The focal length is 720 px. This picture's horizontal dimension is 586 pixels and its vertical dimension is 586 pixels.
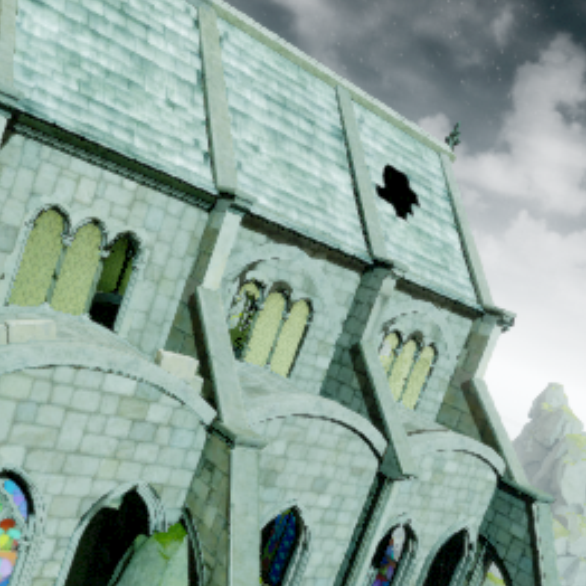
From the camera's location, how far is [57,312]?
16796 mm

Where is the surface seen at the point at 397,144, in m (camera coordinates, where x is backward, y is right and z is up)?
(-27.41, 3.81, 5.36)

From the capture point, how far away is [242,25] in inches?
924

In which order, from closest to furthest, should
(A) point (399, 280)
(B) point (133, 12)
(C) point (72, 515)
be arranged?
(C) point (72, 515) → (B) point (133, 12) → (A) point (399, 280)

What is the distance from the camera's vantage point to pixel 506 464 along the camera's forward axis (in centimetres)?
2311

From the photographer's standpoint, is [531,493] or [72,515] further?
[531,493]

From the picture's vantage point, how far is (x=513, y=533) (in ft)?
73.0

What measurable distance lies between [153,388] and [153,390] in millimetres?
50

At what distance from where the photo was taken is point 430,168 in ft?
93.3

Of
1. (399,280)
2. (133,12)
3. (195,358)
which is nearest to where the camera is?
(195,358)

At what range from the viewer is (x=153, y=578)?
49.1 ft

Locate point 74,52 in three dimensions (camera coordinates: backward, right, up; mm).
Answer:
(-17821, -5279, 5689)

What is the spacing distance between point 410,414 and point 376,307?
400cm

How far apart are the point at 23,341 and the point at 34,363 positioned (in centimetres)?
98

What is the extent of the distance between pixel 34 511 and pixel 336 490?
8.14 metres

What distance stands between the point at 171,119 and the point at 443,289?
1078cm

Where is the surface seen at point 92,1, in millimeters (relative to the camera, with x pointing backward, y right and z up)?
(-19142, -5167, 7372)

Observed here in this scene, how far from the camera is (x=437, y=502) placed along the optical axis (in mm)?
21586

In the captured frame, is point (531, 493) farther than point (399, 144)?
No

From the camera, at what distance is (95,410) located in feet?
46.8

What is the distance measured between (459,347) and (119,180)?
14093 mm

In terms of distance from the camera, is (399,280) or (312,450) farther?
(399,280)

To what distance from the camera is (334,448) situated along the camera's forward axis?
18.6 meters
